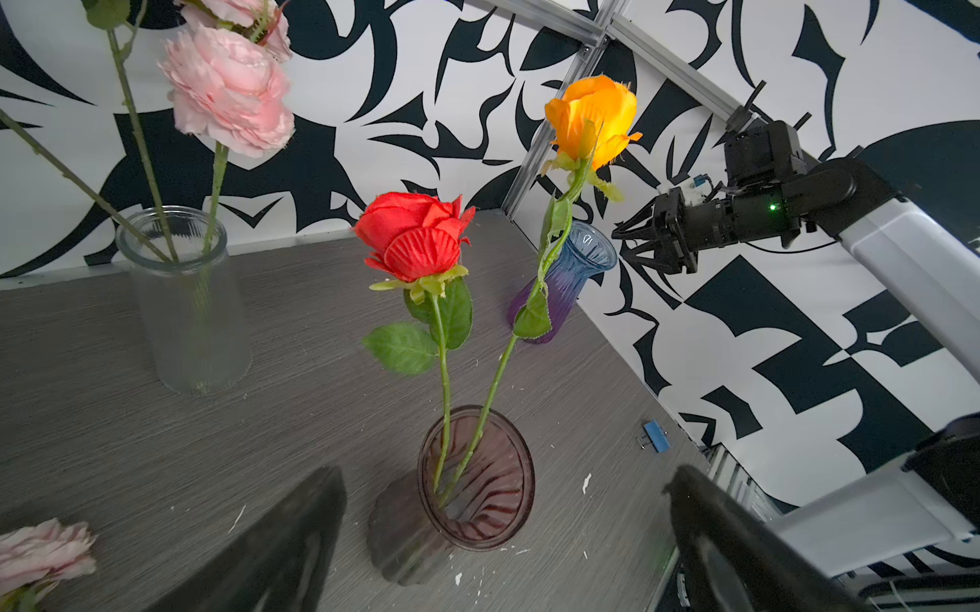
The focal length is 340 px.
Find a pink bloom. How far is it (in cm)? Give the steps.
Pixel: (229, 81)
Edges: (211, 137), (247, 39)
Span in pixels = √((247 − 211)² + (137 − 39)²) = 104 px
Real span ≈ 6.7 cm
Distance from the camera = focal length × real span / span in pixels = 340 × 6.7 / 104 = 21.9 cm
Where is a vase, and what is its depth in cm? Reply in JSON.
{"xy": [205, 287], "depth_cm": 31.5}
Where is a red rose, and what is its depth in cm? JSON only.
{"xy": [410, 226], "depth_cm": 21.8}
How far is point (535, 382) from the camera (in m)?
0.617
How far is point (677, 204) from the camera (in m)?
0.448
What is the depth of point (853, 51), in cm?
47.8
